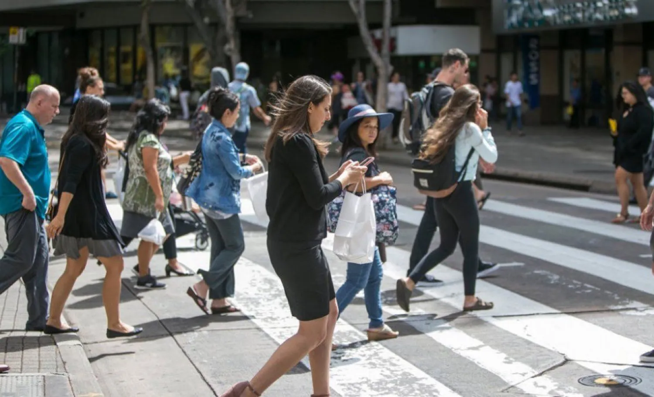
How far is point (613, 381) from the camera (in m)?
6.441
